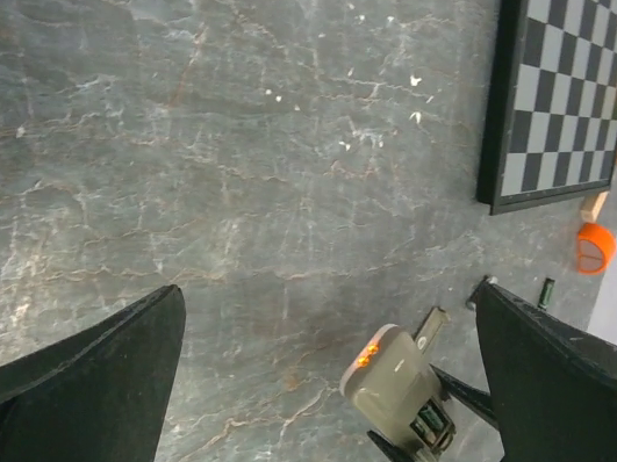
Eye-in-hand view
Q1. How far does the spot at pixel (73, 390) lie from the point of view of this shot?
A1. 8.8cm

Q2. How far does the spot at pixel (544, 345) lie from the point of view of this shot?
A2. 9.7cm

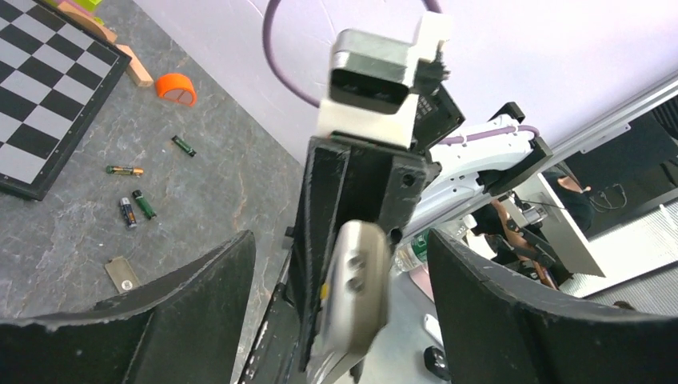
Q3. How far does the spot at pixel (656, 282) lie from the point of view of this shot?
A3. 347.2cm

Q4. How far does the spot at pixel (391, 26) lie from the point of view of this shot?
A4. 69.9cm

